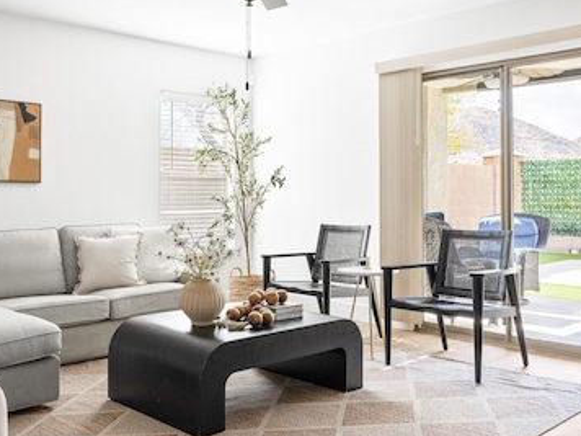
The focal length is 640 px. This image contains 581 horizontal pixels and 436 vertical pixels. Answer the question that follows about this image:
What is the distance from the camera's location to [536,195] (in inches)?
191

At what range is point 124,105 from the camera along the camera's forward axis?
549cm

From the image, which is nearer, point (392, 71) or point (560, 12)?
point (560, 12)

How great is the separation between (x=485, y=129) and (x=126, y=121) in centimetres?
297

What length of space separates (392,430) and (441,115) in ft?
9.87

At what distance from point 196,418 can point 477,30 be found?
3.64 meters

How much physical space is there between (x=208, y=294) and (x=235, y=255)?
319 centimetres

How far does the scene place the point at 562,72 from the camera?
15.5 ft

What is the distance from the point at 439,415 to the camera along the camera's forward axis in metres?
3.35

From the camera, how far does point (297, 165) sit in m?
6.25

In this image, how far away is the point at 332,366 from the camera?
3.74m

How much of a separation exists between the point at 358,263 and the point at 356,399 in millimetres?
1787

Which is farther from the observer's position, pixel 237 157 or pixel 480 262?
pixel 237 157

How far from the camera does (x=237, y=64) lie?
6.47 meters

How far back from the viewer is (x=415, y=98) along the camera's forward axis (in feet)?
17.5

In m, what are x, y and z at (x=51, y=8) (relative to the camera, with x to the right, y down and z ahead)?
(-1.79, -1.57, 4.61)

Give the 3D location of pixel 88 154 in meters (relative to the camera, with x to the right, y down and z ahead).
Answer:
(-1.70, -0.54, 5.24)

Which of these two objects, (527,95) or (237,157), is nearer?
(527,95)

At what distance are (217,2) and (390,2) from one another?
1288 millimetres

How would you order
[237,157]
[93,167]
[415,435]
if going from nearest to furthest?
[415,435], [93,167], [237,157]

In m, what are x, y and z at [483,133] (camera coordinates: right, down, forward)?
(1.49, -0.66, 5.14)

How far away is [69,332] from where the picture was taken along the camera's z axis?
4.16 m

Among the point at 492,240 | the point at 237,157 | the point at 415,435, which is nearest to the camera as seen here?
the point at 415,435
